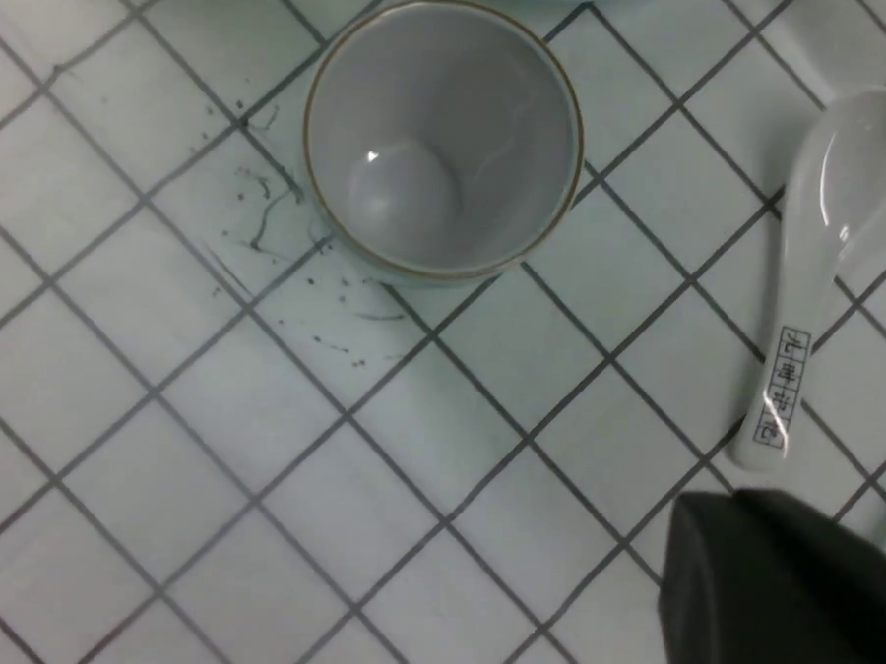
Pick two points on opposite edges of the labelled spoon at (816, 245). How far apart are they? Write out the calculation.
Actual size ≈ 13.1 cm
Endpoints: (728, 453), (884, 89)
Size in the image = √((884 - 728)² + (453 - 89)²) = 396 px
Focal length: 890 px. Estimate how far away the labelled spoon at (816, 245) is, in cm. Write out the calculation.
Distance = focal length · actual size / size in the image = 890 · 13.1 / 396 = 29.4 cm
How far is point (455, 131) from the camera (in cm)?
28.6
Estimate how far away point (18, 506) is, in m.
0.278
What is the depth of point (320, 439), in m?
0.292
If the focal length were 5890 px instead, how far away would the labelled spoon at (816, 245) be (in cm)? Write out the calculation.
Distance = focal length · actual size / size in the image = 5890 · 13.1 / 396 = 194.8 cm
